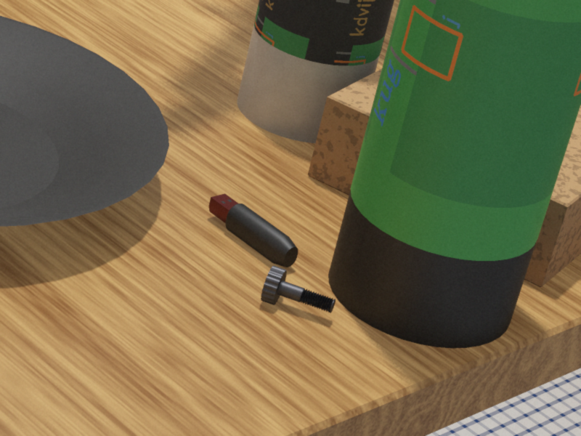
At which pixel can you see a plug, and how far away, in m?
[254, 230], 0.740 m

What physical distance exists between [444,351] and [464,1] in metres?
0.141

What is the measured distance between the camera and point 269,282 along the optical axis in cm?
70.4

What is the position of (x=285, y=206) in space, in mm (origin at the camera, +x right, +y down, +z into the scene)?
(-2, -5, 786)

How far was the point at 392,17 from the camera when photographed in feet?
3.291

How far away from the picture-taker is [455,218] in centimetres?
68.3

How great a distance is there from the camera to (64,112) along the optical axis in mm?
797

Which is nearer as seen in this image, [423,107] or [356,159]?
[423,107]

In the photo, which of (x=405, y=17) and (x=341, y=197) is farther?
(x=341, y=197)

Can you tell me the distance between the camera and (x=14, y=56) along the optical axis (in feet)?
2.693

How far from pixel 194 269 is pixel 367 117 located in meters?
0.115

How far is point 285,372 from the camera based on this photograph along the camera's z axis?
0.672m

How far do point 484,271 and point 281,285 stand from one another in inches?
3.06

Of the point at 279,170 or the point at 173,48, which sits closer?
the point at 279,170

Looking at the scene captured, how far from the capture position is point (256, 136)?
0.838 metres

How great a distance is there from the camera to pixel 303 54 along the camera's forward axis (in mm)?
824

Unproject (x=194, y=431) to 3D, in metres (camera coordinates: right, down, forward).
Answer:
(-0.033, 0.073, 0.628)

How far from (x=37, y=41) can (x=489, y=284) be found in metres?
0.249
